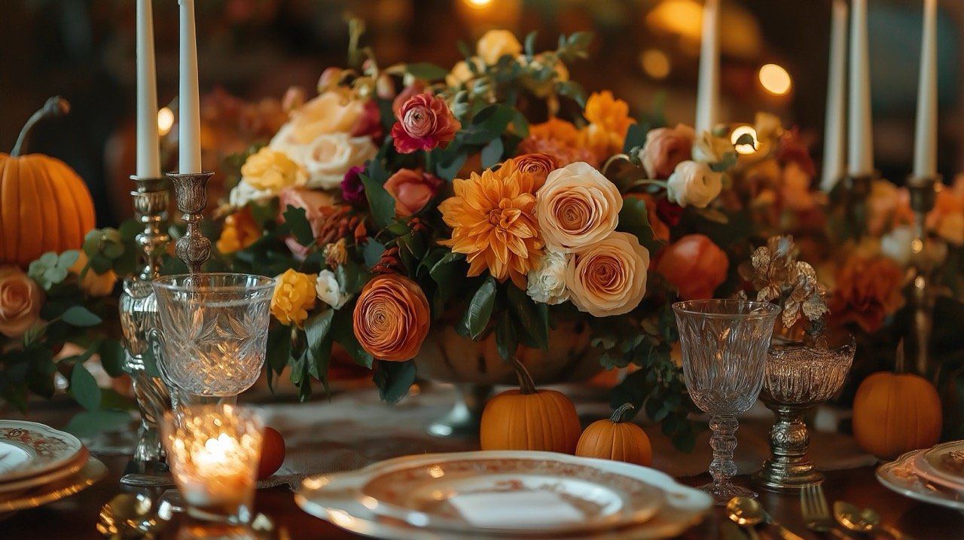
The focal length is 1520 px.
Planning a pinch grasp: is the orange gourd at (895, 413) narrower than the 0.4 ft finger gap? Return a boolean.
true
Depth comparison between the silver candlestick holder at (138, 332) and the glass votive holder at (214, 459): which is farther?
the silver candlestick holder
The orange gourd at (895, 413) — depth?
4 ft
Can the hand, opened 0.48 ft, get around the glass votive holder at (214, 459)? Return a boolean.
true
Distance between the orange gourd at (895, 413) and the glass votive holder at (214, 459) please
2 ft
